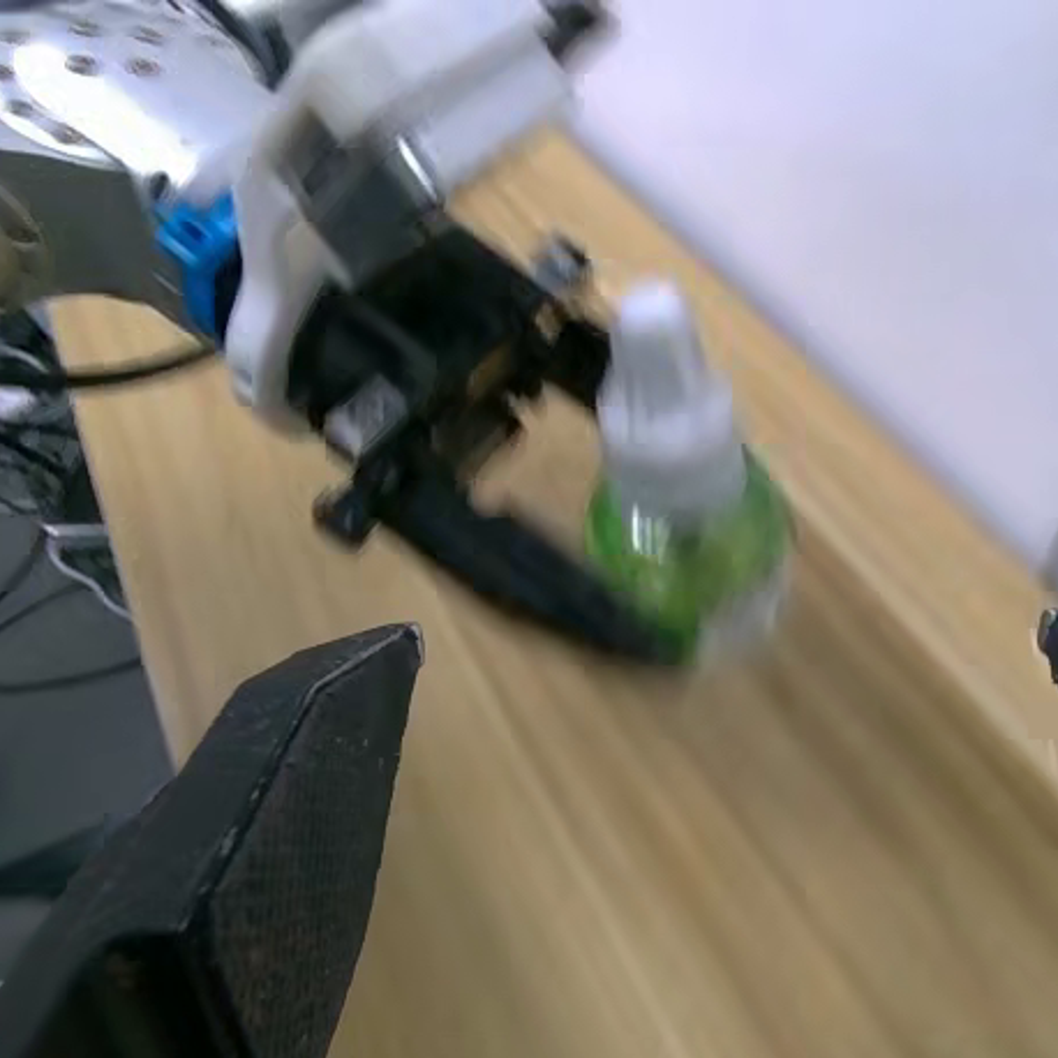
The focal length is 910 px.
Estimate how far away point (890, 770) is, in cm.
29.0
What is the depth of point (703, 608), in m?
0.193
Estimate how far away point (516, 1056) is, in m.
0.247
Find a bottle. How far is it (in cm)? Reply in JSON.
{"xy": [687, 518], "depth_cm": 18.8}
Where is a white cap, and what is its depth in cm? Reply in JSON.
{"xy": [666, 414], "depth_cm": 17.7}
